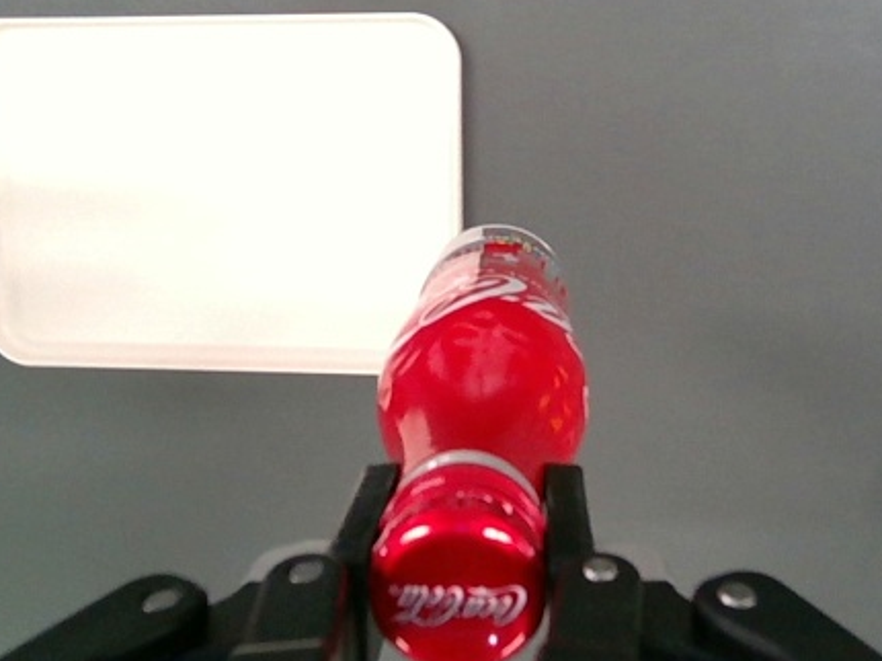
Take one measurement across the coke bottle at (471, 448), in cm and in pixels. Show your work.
Real size ≈ 4.2 cm
Edge pixels: (384, 445), (575, 452)
Apparent size = √((575 − 384)² + (452 − 445)²) = 191 px
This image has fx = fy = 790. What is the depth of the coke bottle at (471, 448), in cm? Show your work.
Depth = focal length × real size / apparent size = 790 × 4.2 / 191 = 17.4 cm
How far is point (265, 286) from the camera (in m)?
0.60
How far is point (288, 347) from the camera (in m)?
0.61
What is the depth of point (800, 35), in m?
0.56
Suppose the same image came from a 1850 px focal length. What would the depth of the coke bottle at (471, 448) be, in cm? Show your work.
Depth = focal length × real size / apparent size = 1850 × 4.2 / 191 = 40.7 cm
